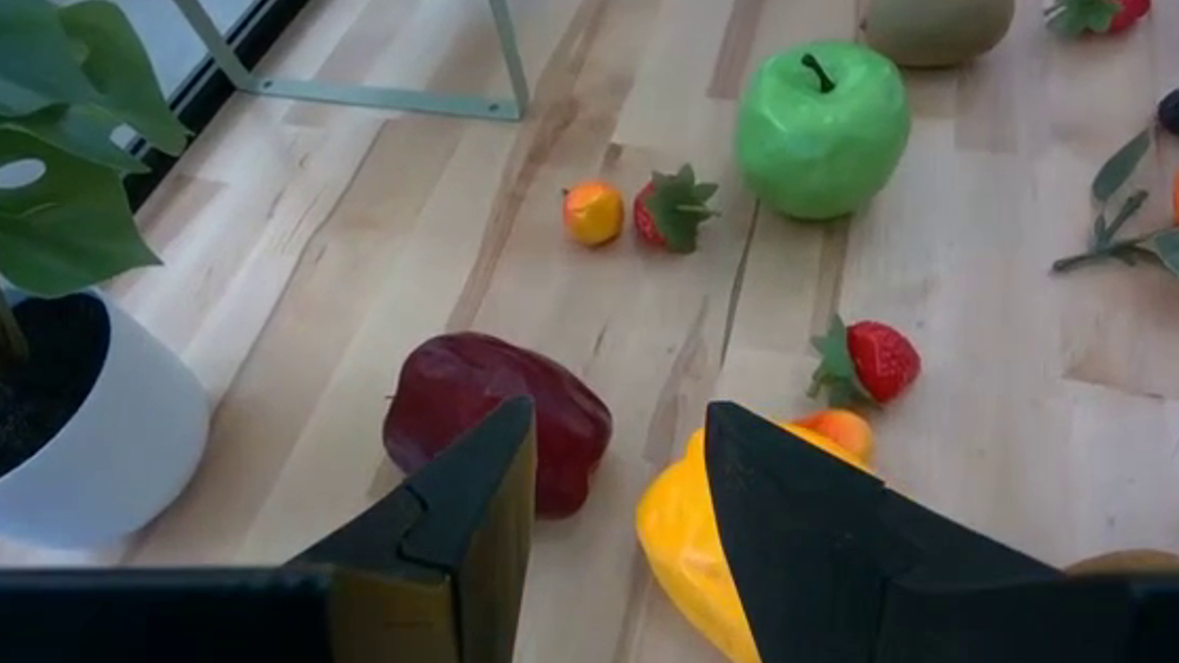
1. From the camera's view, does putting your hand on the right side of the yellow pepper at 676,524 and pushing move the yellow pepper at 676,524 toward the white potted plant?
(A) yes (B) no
A
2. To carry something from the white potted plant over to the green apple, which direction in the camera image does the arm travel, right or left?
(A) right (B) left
A
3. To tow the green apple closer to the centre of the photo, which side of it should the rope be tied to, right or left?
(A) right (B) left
B
